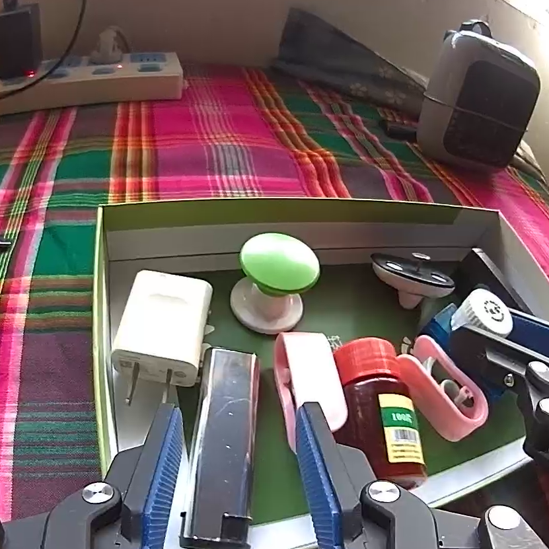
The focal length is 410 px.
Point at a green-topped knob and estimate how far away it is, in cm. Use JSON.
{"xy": [280, 274], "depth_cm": 16.2}
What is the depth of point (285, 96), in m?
0.373
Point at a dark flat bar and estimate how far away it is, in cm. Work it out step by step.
Position in the image: (224, 442)
Edges: (192, 449), (253, 454)
Size in the image = √((253 − 192)² + (454 − 449)²) = 61 px
Actual size ≈ 2.1 cm
Distance = focal length × actual size ÷ size in the image = 410 × 2.1 ÷ 61 = 14.1 cm
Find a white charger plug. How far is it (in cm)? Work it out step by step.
Position in the image: (164, 324)
Edges: (116, 333), (202, 347)
Size in the image = √((202 − 116)² + (347 − 333)²) = 87 px
Actual size ≈ 3.2 cm
Distance = focal length × actual size ÷ size in the image = 410 × 3.2 ÷ 87 = 15.1 cm
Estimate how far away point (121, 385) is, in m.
0.151
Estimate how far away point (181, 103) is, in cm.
32.6
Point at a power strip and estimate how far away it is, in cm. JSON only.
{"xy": [52, 89], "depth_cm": 28.9}
